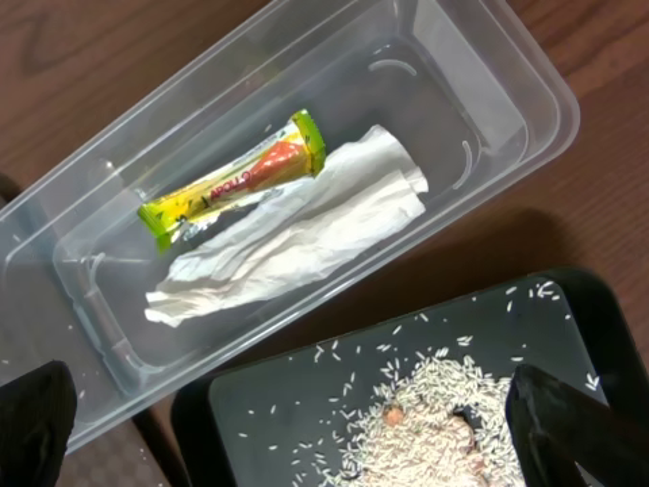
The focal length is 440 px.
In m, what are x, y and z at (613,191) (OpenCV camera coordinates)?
(0.178, -0.032, 0.287)

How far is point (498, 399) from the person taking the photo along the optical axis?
287 millimetres

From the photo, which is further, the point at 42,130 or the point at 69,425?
the point at 42,130

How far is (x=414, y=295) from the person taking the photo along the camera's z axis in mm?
301

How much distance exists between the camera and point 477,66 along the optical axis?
0.765ft

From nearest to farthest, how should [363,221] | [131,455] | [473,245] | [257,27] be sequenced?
[257,27] < [363,221] < [473,245] < [131,455]

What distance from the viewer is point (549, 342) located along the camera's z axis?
0.933ft

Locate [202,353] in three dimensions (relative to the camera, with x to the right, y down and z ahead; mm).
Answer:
(-90, 81, 315)

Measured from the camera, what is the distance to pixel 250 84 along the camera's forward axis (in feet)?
0.988

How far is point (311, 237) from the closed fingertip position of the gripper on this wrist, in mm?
188

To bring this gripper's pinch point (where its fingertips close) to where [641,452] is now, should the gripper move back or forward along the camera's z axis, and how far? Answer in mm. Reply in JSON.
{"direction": "back", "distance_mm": 29}

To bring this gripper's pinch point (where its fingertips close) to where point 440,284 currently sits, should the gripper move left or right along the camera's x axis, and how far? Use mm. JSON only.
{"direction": "right", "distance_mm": 85}

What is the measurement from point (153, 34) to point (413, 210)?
0.241 metres

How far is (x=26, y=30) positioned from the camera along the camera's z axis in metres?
0.344

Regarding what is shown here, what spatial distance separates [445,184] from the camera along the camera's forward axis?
0.294 metres

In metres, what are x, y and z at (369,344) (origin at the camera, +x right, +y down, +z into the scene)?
(0.030, 0.068, 0.300)

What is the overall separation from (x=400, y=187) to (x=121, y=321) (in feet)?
0.749

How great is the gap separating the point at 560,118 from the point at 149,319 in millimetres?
285

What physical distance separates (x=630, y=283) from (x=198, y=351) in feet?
0.941

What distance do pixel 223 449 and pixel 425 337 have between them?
167 millimetres

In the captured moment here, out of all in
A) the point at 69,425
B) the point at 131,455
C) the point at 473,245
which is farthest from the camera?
the point at 131,455

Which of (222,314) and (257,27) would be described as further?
(222,314)

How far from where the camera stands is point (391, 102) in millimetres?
300

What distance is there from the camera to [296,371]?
1.008 feet

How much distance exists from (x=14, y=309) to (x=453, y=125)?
0.302 meters

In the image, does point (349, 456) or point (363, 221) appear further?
point (349, 456)

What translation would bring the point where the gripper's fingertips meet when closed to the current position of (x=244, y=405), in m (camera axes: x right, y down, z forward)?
(-0.050, 0.082, 0.218)
